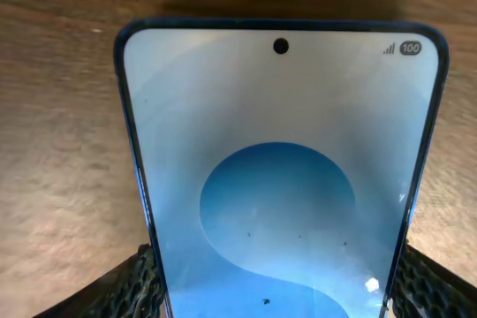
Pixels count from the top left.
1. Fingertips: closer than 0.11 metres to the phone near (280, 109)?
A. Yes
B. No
A. Yes
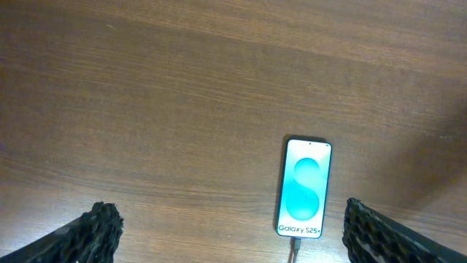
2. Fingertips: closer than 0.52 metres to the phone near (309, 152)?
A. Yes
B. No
A. Yes
